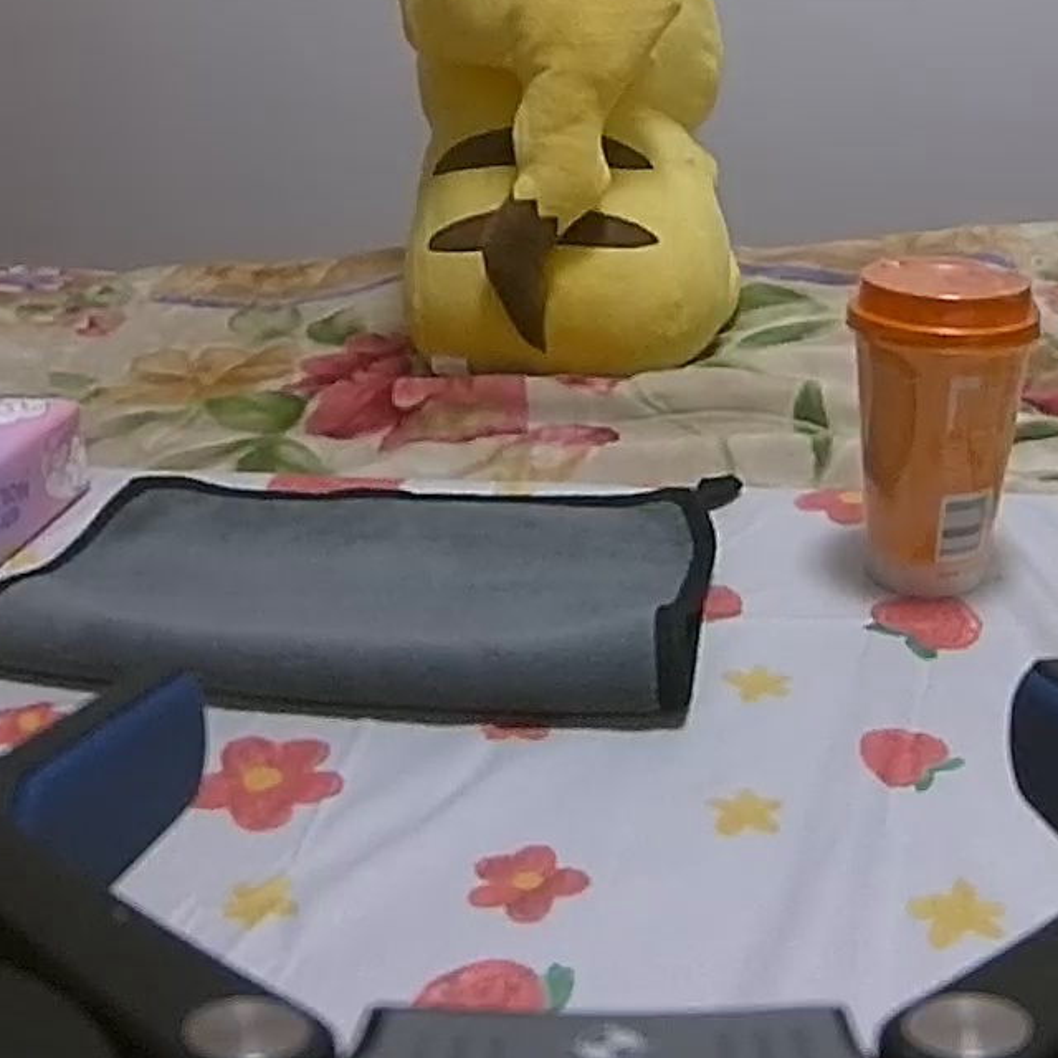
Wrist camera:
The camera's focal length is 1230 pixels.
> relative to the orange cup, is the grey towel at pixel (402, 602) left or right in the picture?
Left
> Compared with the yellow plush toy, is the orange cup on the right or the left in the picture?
Right
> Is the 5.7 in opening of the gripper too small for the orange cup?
No
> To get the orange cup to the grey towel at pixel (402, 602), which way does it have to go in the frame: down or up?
Down
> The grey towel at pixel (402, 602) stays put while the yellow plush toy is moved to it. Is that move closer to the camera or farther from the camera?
Closer
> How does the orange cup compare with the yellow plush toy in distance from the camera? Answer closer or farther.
Closer
